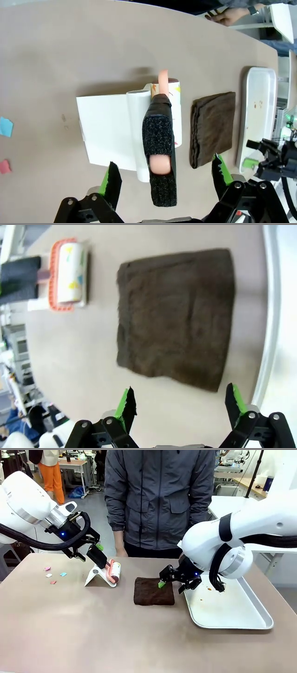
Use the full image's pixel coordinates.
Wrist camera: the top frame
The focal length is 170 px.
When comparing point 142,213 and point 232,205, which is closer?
point 232,205

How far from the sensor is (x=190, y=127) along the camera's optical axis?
352 mm

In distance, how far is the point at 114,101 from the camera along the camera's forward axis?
19.2cm

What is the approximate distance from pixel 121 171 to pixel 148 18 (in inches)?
10.56

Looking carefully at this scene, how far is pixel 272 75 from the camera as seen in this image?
1.844 ft

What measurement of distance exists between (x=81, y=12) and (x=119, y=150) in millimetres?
201

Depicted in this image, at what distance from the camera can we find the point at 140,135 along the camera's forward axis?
7.07 inches

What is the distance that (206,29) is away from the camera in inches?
12.72

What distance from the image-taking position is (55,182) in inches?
8.64

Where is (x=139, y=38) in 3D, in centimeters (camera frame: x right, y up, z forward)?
(-1.9, 13.1, 24.7)

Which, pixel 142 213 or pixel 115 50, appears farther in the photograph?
pixel 142 213

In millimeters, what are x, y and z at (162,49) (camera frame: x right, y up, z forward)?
(18, 124, 274)

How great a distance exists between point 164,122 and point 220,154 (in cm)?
40.0

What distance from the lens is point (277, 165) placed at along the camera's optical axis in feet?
0.964

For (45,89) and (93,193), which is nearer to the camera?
(93,193)

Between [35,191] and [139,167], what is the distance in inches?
7.00

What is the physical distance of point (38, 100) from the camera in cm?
18.8
